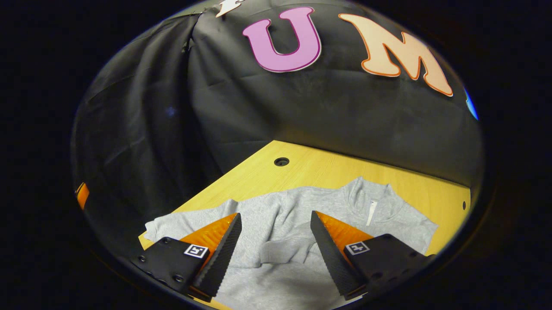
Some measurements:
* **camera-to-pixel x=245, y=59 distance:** 41.0 centimeters
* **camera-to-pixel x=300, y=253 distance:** 19.5 centimeters
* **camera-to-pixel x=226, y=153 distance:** 77.9 centimeters
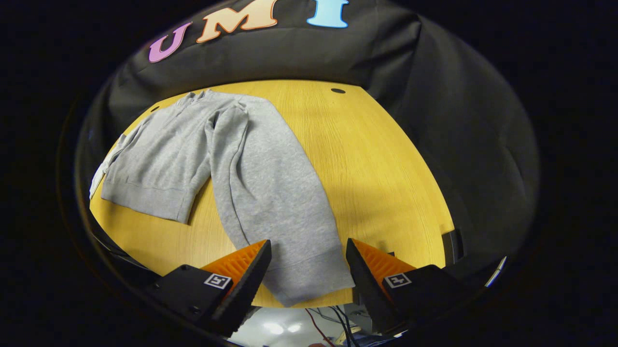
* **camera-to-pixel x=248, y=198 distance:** 18.3 centimeters
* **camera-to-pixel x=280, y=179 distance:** 20.8 centimeters
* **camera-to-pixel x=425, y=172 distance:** 26.0 centimeters
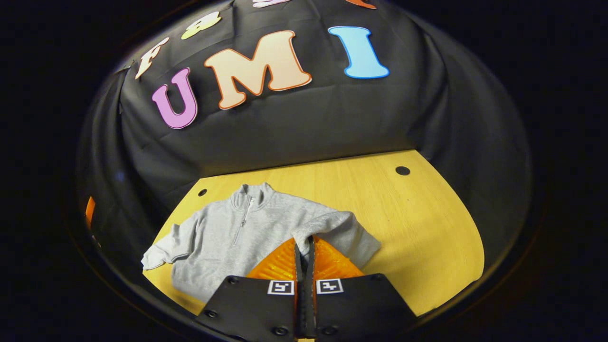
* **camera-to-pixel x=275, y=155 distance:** 61.9 centimeters
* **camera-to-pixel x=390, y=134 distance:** 50.1 centimeters
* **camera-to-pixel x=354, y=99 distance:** 44.8 centimeters
